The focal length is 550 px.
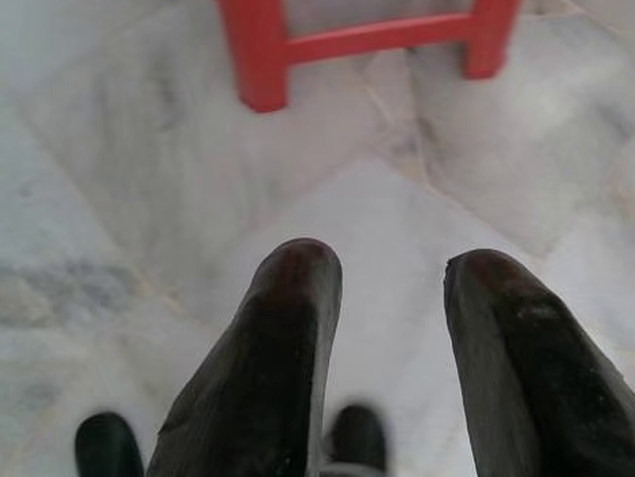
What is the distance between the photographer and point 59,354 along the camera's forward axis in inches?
27.14

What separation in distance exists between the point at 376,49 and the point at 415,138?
139 millimetres

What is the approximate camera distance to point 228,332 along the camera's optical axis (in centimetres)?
7.2

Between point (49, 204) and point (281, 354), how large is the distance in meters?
0.733

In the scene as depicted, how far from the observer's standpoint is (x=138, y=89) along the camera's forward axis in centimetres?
73.0

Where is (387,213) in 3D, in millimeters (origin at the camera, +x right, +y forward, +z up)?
(87, 682, 30)

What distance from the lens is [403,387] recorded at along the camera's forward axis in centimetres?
65.2

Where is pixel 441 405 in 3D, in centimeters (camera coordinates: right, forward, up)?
(14.8, 64.7, -19.8)

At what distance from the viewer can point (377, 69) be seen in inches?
27.83

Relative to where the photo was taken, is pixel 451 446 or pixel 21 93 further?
pixel 21 93

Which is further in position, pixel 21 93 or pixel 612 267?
pixel 21 93

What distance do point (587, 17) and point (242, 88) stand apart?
465mm

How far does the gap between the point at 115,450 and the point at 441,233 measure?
0.449 m

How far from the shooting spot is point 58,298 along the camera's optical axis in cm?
69.9

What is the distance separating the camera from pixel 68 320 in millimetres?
694

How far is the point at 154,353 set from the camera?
0.681m

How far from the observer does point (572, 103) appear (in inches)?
27.06

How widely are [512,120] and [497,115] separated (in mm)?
20

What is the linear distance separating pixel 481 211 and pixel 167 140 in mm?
406

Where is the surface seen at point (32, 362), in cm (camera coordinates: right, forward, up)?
(-34.2, 69.1, -14.9)

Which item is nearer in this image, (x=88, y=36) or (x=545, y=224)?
(x=545, y=224)
